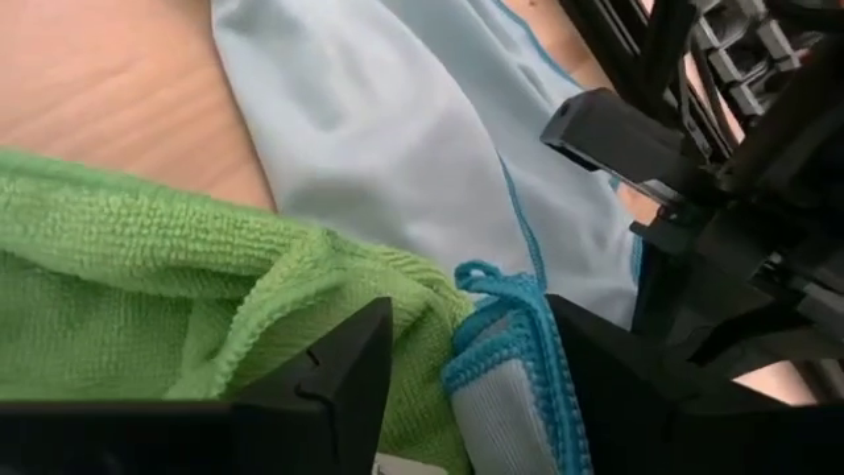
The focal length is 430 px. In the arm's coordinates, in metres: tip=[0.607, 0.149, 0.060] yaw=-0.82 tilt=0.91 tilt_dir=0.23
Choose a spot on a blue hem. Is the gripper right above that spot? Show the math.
Blue hem: at (542, 356)
Going straight down, the gripper lands at: (443, 319)
Error right in the image ≈ 0.008 m
Error up in the image ≈ -0.012 m
Image right, in the arm's axes = (cos(yaw), sin(yaw)) = (cos(-0.82), sin(-0.82)) = (0.682, -0.731)
Image up, in the arm's axes = (-sin(yaw), cos(yaw)) = (0.731, 0.682)
Move = error right · image right + error up · image up = 0.008 · (0.682, -0.731) + (-0.012) · (0.731, 0.682) = (-0.003, -0.014) m
New position = tip + move = (0.607, 0.149) + (-0.003, -0.014) = (0.604, 0.135) m
Length of the move = √((-0.003)² + (-0.014)²) = 0.014 m
Lined up (within 0.02 m)? 0.014 < 0.02, so yes
